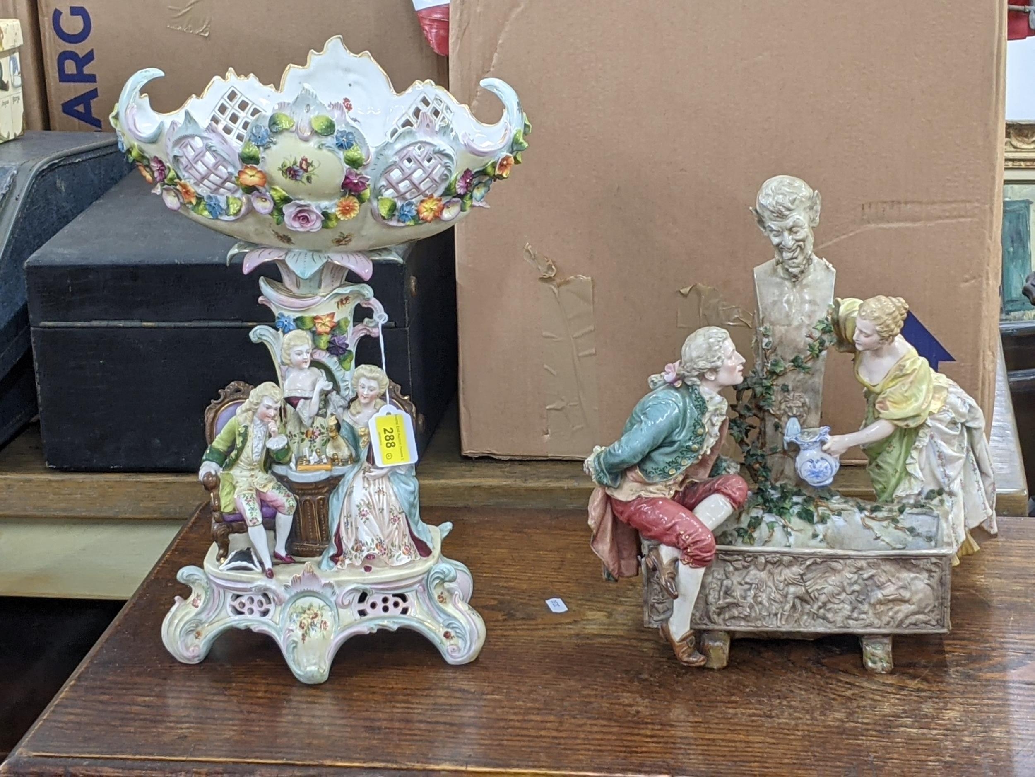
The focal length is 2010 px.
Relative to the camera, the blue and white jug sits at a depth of 158 centimetres.
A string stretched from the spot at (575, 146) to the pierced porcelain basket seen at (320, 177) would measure 39 centimetres.
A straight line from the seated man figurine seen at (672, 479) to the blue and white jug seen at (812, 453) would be 12 centimetres long.
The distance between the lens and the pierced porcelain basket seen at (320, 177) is 143 centimetres.
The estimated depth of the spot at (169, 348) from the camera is 180 centimetres.
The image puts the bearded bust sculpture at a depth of 159 centimetres.
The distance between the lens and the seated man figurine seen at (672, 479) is 155 centimetres.
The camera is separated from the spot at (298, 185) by 143 centimetres.
